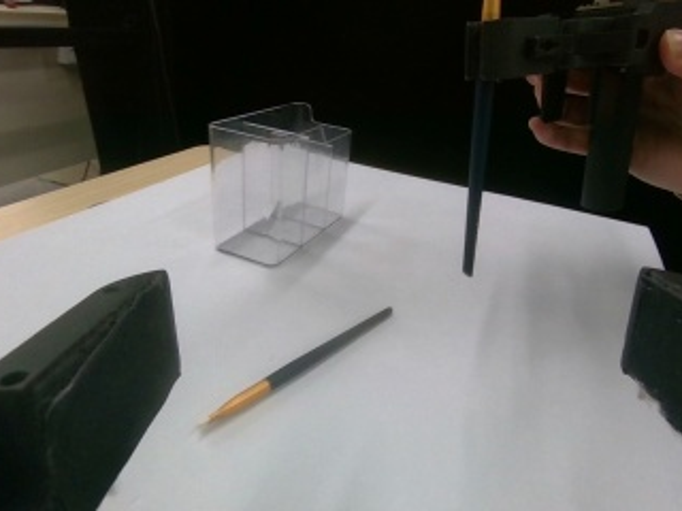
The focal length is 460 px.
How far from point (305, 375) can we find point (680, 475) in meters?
0.195

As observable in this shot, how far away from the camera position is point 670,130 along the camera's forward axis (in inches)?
10.17

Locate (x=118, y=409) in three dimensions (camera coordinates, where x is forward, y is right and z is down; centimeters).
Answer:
(7.1, -3.4, 2.4)

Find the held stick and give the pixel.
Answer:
[476, 169]

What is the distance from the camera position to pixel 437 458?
8.57 inches

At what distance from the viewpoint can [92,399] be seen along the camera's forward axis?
0.213ft

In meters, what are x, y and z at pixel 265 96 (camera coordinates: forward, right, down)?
(1.202, -0.195, -0.411)

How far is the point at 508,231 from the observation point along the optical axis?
0.460 meters

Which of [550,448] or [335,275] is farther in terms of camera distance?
[335,275]

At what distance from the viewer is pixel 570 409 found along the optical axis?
0.829ft

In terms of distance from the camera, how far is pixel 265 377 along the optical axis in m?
0.246

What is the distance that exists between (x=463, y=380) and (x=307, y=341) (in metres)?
0.096

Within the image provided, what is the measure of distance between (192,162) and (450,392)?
467 mm

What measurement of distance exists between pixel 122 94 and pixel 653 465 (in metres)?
1.391

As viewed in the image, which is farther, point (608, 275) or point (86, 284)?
point (608, 275)

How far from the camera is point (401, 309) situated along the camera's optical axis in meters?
0.324

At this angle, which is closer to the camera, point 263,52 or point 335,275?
point 335,275

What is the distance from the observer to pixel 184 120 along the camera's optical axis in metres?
1.398

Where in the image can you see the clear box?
(282, 182)
